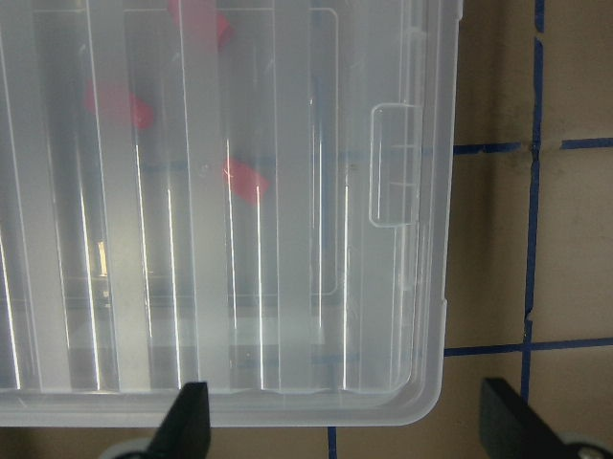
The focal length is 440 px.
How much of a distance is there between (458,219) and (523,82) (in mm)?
162

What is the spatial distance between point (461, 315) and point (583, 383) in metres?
0.185

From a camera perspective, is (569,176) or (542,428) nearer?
(542,428)

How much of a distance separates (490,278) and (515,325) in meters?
0.068

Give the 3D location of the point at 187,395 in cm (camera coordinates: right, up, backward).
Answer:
(-3.8, -5.1, -13.3)

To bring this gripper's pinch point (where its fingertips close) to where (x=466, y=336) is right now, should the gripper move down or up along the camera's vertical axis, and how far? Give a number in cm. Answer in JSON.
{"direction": "down", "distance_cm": 7.1}

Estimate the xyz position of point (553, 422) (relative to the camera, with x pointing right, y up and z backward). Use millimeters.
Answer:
(303, -247, -555)

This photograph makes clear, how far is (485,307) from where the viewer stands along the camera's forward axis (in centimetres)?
52.3

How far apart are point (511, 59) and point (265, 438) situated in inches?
20.63

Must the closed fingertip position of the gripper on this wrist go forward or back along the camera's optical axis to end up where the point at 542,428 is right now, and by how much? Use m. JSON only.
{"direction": "back", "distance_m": 0.047}

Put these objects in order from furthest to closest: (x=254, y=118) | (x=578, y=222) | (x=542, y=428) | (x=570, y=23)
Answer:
(x=578, y=222) → (x=570, y=23) → (x=254, y=118) → (x=542, y=428)

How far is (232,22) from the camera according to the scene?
1.125 feet

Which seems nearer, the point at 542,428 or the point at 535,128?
the point at 542,428

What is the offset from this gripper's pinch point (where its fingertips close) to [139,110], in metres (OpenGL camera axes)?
(-0.144, 0.150, -0.181)

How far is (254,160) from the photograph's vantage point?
35.1 centimetres

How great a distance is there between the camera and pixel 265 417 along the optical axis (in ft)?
1.062

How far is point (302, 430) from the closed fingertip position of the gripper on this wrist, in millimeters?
433

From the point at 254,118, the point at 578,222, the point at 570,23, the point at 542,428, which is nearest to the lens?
the point at 542,428

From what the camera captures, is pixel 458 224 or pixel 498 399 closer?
pixel 498 399

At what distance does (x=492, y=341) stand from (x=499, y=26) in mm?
358

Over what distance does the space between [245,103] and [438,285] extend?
0.664ft

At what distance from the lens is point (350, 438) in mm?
551

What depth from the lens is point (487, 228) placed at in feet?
1.660

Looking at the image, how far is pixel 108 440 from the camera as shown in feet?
1.776

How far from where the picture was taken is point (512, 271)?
0.516m

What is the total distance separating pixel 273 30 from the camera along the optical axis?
345 millimetres

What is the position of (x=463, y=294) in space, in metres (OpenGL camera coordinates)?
(0.177, -0.079, -0.520)
